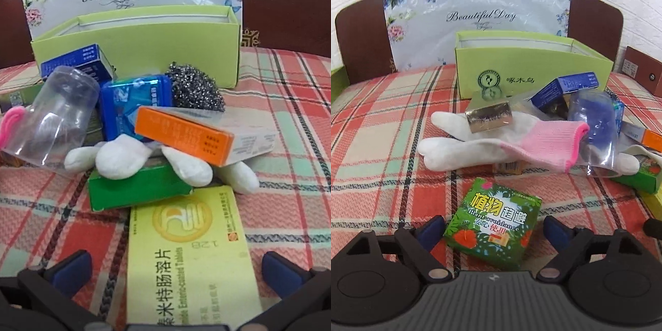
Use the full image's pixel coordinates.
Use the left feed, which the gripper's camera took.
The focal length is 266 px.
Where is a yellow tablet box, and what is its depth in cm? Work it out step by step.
Pixel: (189, 242)
Endpoints: (126, 256), (251, 257)
Span in pixels = √((251 − 126)² + (257 − 256)²) = 125 px
Physical span ≈ 6.7 cm
Depth = focal length × physical span / span in pixels = 266 × 6.7 / 125 = 14.3 cm
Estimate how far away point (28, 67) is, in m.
0.490
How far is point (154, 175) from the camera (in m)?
0.148
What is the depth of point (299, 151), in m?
0.228
